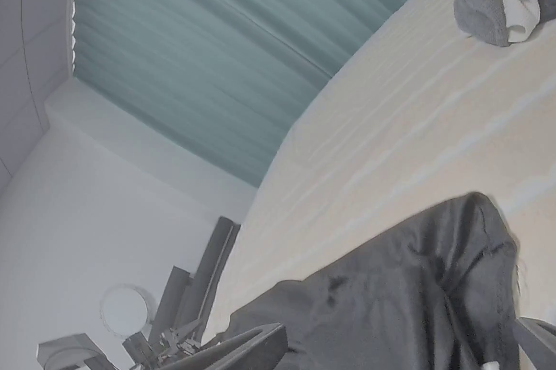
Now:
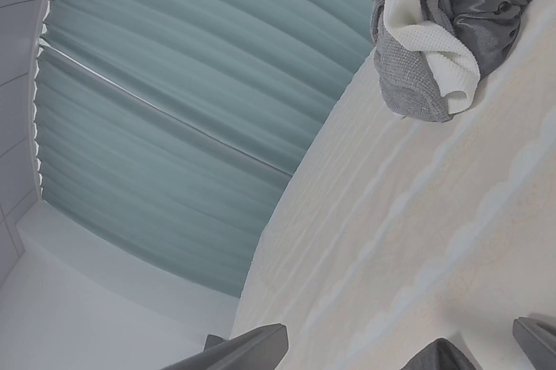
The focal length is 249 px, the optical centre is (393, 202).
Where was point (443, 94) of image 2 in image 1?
[508, 25]
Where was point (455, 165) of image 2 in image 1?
[504, 76]
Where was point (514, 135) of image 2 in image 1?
[550, 65]
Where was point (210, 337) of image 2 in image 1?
[223, 219]
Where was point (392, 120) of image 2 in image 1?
[457, 37]
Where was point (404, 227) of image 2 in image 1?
[454, 112]
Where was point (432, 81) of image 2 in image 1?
[502, 13]
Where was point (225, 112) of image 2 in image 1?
[277, 3]
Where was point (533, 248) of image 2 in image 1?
[542, 127]
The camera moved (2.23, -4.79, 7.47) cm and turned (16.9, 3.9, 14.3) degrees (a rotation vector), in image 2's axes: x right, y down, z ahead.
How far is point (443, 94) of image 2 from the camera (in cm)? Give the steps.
Match in image 1: (508, 25)
Lens distortion: too large to triangulate
Depth ~ 18.7 cm
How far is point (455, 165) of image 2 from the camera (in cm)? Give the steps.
Match in image 1: (504, 76)
Lens distortion: too large to triangulate
Depth ~ 17.3 cm
